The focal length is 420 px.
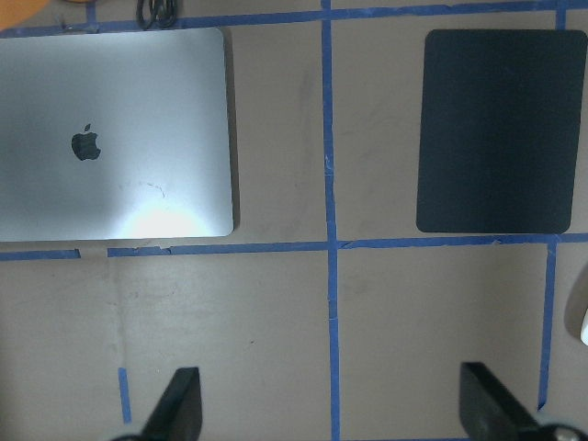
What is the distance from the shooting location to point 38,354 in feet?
1.62

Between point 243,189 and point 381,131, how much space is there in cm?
16.0

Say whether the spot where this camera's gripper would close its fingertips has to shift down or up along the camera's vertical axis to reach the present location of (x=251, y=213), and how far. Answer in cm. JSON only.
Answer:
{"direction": "up", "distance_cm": 6.4}

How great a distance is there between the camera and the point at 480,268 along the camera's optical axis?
18.39 inches

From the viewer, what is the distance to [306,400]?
19.51 inches

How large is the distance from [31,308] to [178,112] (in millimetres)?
283

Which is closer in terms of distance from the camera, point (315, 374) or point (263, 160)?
point (263, 160)

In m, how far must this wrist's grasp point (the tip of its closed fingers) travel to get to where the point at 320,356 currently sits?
0.34

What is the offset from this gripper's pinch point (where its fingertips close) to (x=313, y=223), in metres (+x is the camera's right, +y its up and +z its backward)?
(0.005, 0.053, -0.305)

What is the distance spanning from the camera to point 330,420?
499 millimetres

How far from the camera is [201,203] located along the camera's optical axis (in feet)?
1.50

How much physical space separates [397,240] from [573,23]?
283mm

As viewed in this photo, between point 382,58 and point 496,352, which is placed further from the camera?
point 496,352

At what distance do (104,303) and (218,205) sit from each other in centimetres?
17.7

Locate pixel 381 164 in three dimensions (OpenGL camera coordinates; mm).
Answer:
(88, 56, -453)

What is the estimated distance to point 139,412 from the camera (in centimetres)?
50.2

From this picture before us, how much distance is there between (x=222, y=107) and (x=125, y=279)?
22.2 centimetres

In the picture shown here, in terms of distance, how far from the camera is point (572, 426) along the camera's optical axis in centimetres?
49.0

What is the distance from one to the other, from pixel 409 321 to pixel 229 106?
1.010 ft

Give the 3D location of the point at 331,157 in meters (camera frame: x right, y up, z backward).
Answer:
(0.034, 0.064, -0.453)

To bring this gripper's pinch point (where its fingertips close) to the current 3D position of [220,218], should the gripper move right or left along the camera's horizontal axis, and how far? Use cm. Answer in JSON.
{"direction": "left", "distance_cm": 9.7}

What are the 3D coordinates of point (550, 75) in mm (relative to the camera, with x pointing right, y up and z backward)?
(258, 146, -435)

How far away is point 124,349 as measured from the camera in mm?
491

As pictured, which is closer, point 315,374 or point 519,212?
point 519,212

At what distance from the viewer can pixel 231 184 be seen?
459 mm
